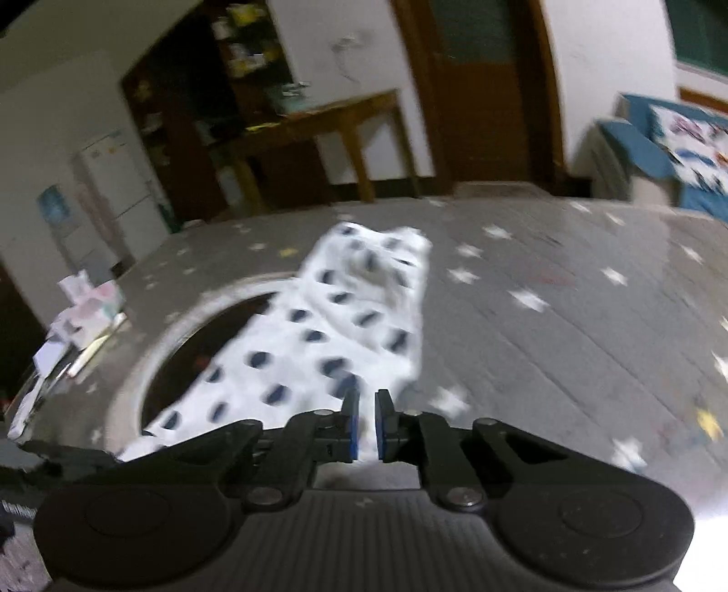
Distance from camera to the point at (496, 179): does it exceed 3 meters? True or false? false
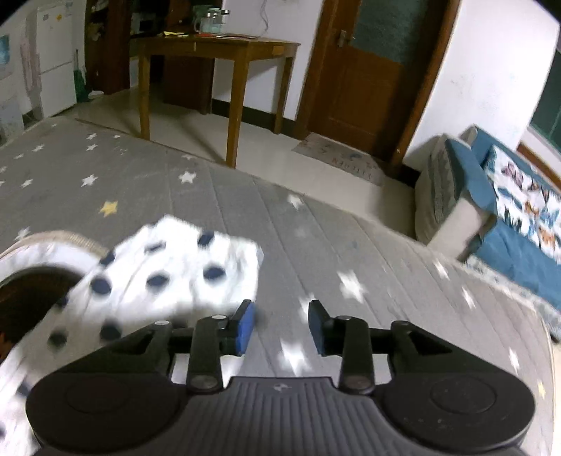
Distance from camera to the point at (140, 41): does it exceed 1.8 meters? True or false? false
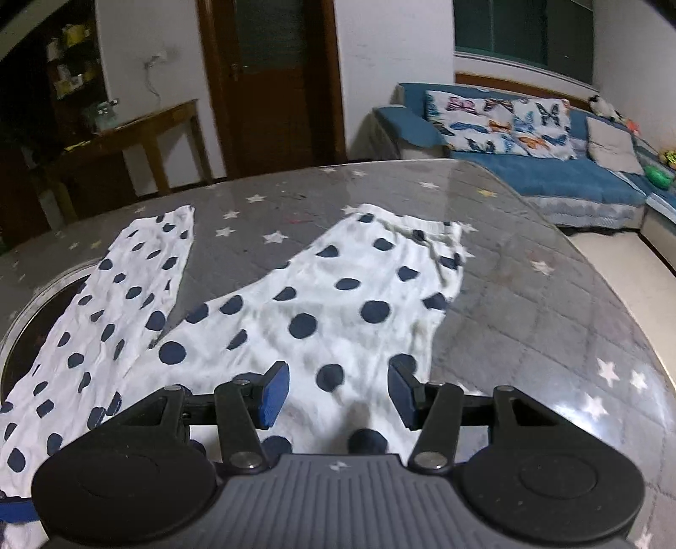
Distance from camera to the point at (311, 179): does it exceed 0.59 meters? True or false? false
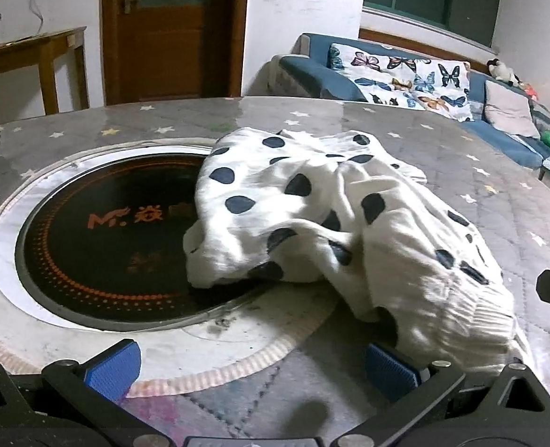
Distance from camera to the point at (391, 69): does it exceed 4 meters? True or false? false
